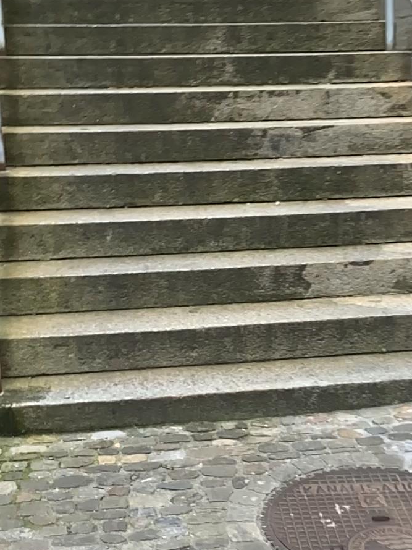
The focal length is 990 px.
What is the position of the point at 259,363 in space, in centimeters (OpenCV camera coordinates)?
(21, 35, 392)

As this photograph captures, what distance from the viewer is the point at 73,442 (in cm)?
352

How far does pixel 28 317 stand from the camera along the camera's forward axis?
13.5ft

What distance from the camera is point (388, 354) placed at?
3997 mm

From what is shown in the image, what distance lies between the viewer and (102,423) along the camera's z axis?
12.0ft

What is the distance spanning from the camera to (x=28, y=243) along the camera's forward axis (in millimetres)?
4456

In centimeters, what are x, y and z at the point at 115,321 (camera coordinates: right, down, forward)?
(-38, 20, 411)

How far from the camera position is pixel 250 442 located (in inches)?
139

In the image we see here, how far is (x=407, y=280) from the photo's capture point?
443 cm

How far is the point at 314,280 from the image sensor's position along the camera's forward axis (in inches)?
173

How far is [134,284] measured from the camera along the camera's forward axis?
4.30 m
